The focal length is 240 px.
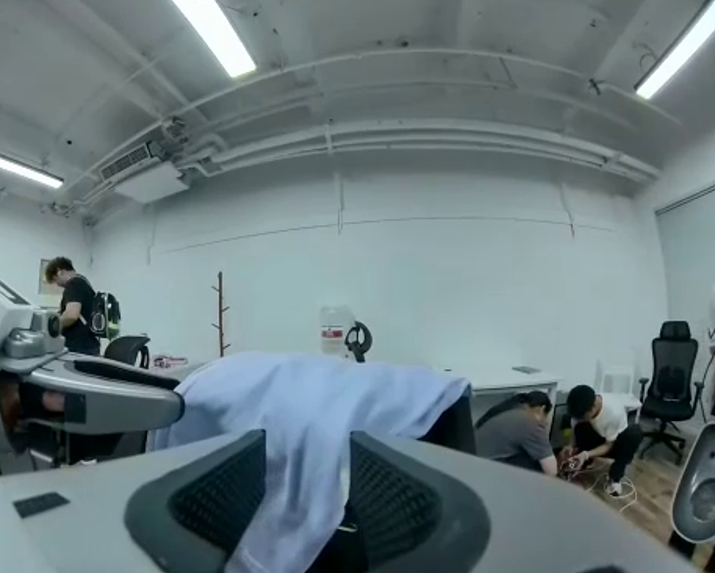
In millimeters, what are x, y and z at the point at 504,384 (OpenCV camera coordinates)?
(1030, 637, 1457)

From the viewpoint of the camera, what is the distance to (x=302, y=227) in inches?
88.18

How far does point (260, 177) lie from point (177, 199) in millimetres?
1191

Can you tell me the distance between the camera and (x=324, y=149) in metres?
1.933

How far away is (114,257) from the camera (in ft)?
7.744

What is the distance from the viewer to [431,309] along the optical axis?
2089mm

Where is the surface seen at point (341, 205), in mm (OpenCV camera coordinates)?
(-136, -782, 2249)

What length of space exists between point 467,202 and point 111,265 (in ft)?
15.195

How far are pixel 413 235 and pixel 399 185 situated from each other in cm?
52.2

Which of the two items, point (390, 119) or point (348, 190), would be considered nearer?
point (390, 119)

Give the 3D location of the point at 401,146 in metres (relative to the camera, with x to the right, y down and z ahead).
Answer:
(0.406, -1.203, 1.931)

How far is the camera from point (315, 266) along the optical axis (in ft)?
7.168

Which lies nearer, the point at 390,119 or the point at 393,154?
the point at 390,119

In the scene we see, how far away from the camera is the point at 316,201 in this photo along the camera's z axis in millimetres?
2269

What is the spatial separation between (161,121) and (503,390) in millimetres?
3231

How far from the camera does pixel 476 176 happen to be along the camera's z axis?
2.221 metres

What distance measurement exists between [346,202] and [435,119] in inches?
41.63

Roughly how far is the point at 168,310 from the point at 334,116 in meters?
2.896

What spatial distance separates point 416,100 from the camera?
2.205 meters

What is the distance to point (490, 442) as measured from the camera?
43.59 inches
